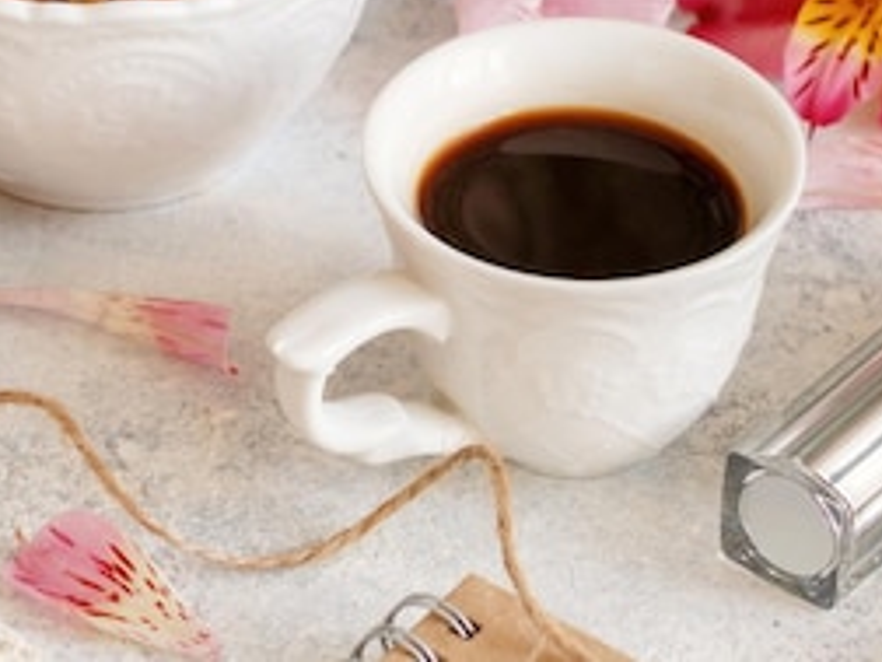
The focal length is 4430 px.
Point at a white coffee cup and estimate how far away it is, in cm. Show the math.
Pixel: (519, 320)
Opposite edges: (337, 453), (757, 75)
Span in pixels = sqrt((757 - 337)**2 + (453 - 75)**2) = 565 px
Real span ~ 8.2 cm
Distance = focal length * real span / span in pixels = 4430 * 8.2 / 565 = 64.3 cm
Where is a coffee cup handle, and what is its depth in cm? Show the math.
Pixel: (334, 345)
Opposite edges: (323, 292), (400, 457)
Span in pixels = sqrt((400 - 323)**2 + (457 - 292)**2) = 182 px
Real span ~ 2.6 cm
Distance = focal length * real span / span in pixels = 4430 * 2.6 / 182 = 63.3 cm
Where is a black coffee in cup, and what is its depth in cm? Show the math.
Pixel: (582, 194)
Opposite edges: (421, 187), (743, 204)
Span in pixels = sqrt((743 - 421)**2 + (204 - 187)**2) = 322 px
Real span ~ 4.8 cm
Distance = focal length * real span / span in pixels = 4430 * 4.8 / 322 = 66.0 cm
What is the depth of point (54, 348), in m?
0.683
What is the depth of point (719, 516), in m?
0.659
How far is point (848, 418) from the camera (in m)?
0.641
